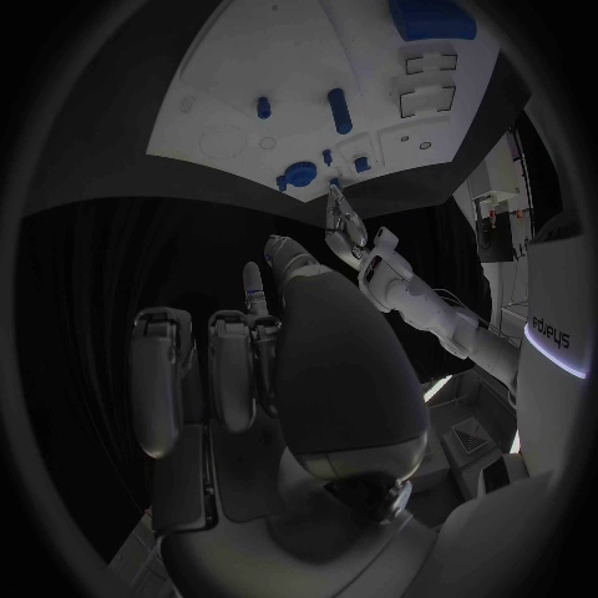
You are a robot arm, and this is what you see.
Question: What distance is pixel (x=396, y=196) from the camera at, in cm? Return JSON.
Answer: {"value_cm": 45.6}

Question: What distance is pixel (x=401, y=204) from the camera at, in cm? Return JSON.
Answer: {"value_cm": 54.5}

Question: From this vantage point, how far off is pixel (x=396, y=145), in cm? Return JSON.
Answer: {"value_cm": 20.1}

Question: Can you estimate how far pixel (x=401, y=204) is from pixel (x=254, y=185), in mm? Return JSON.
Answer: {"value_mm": 569}

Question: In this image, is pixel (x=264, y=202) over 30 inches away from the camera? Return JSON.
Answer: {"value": false}

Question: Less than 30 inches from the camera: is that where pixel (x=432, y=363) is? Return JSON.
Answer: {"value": false}

